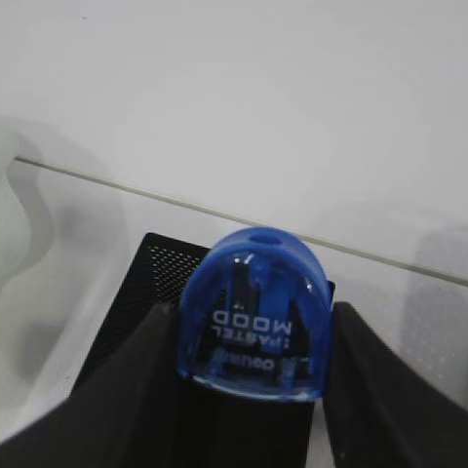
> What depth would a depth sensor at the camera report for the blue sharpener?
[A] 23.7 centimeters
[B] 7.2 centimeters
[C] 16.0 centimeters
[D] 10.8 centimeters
D
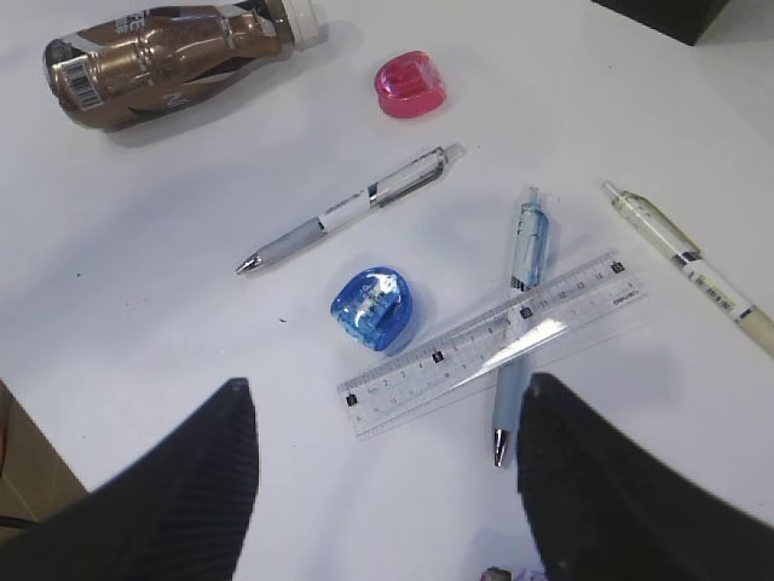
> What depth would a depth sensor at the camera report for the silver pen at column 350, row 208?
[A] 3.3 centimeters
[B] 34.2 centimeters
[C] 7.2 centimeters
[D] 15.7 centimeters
B
